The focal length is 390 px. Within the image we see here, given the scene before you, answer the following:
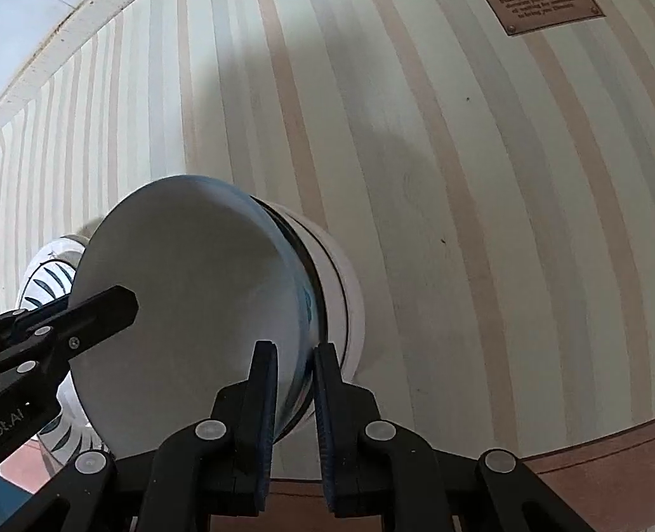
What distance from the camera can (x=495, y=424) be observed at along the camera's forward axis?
0.179 m

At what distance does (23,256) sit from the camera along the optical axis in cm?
36.6

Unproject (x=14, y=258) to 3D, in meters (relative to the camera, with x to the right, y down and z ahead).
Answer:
(-0.392, -0.007, 0.379)

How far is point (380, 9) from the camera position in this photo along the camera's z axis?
214 mm

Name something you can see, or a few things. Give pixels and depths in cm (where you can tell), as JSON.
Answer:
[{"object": "white dish", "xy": [346, 305]}, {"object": "brown plaque", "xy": [540, 0], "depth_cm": 17.4}]

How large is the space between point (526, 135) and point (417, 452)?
17.6 centimetres

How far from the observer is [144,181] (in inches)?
11.13

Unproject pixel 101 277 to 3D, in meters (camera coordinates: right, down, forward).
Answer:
(-0.096, 0.005, 0.147)

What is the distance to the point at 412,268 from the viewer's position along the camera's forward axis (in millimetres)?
202

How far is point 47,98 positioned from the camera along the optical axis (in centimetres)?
37.7

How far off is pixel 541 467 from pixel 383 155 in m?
0.192

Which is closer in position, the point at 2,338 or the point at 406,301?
the point at 2,338

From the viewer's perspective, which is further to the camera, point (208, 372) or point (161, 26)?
point (161, 26)

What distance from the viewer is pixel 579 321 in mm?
167

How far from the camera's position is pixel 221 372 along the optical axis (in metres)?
0.176

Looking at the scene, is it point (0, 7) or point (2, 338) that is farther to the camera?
point (0, 7)

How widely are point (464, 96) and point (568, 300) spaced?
0.121 m

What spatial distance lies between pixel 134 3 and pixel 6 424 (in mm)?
429
